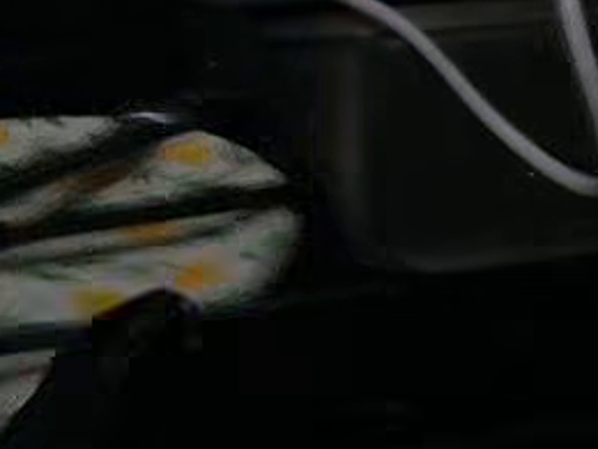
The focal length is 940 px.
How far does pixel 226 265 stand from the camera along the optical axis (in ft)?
0.86

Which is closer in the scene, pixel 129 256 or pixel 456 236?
pixel 129 256

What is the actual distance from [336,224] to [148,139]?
0.297ft

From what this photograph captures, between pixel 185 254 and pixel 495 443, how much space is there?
0.381ft

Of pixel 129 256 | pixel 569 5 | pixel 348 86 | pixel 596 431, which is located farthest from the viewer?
pixel 348 86

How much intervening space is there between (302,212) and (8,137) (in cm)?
13.6

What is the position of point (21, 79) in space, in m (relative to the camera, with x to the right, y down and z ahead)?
(-0.123, -0.065, 0.426)

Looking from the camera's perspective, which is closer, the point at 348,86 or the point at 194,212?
the point at 194,212

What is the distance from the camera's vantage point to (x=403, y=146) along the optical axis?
634mm

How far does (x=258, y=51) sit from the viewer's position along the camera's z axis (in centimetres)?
49.2

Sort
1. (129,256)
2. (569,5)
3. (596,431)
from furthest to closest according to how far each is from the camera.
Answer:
(569,5) → (129,256) → (596,431)

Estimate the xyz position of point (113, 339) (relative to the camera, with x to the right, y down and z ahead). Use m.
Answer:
(-0.018, 0.011, 0.096)

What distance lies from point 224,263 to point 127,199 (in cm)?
6.0

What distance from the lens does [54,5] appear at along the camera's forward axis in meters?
0.61

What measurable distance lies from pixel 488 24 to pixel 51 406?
1.917ft

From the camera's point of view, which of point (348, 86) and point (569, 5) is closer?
point (569, 5)

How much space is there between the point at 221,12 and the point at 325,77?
7.7 cm

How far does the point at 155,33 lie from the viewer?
0.54 meters

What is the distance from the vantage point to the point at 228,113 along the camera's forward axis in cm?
36.6

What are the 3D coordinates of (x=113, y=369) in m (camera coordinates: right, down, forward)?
(-0.017, 0.013, 0.091)

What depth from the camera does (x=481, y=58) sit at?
2.057ft

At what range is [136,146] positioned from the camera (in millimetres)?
341

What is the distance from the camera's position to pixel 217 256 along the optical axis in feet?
0.88
